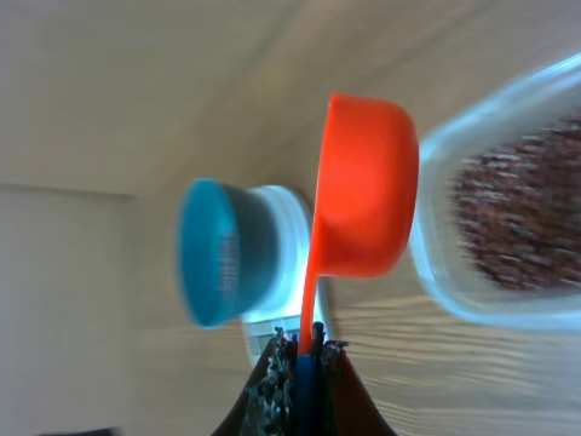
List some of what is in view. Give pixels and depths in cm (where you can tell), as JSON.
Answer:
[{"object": "blue bowl", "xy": [217, 256], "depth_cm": 52.7}, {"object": "clear plastic tub", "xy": [441, 273]}, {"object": "scoop", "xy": [362, 200]}]

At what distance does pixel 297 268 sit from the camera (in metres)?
0.424

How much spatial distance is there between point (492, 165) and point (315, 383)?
0.216 metres

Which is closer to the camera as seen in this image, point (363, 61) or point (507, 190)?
point (507, 190)

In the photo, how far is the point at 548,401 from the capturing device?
238 mm

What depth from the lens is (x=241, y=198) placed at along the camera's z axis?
41.6 cm

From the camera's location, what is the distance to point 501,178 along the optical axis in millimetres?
235

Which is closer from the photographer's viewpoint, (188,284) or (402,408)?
(402,408)

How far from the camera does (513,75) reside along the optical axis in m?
0.262

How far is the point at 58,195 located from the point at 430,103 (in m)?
1.073

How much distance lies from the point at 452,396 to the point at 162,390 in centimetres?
74.7

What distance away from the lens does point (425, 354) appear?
1.037ft

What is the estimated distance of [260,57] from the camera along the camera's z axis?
56.2 cm

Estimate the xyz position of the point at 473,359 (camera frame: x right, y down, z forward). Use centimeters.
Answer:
(13.6, 10.4, 28.1)

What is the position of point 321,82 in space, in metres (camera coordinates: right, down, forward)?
(0.036, -0.153, 0.443)

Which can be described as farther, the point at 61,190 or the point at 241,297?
the point at 61,190

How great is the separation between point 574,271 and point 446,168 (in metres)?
0.092

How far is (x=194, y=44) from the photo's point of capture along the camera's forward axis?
0.553 meters
